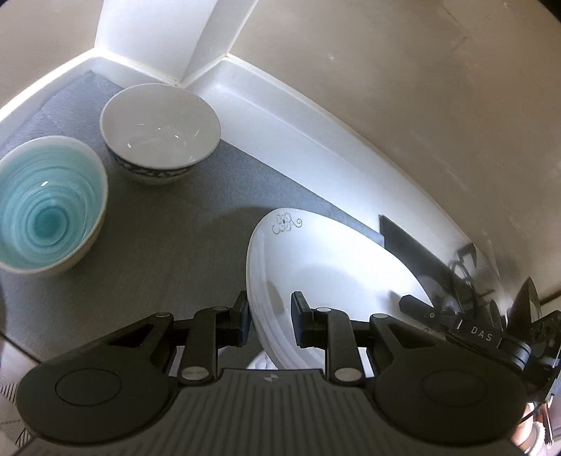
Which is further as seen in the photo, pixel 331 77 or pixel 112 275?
pixel 331 77

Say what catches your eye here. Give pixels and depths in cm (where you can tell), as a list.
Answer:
- teal swirl bowl (46, 207)
- grey mat (168, 246): 20.6 cm

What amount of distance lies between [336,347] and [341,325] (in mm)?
16

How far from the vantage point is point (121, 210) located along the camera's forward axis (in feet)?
0.651

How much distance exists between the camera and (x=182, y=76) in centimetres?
23.8

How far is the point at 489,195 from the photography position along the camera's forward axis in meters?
0.386

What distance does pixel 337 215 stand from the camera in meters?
0.331

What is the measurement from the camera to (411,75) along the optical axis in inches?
10.99

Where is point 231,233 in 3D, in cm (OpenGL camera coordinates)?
(-4.4, 0.1, -24.3)

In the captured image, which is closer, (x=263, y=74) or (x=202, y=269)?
(x=202, y=269)

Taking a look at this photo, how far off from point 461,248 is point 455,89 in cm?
37.1

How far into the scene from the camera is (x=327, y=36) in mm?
267

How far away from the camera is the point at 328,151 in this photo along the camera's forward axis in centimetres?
40.1

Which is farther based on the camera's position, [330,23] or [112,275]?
[330,23]

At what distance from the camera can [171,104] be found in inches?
8.78

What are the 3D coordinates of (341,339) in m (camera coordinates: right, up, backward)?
(0.021, -0.034, -0.078)

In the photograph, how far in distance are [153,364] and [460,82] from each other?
450 mm

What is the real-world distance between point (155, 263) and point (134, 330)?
12.6 centimetres
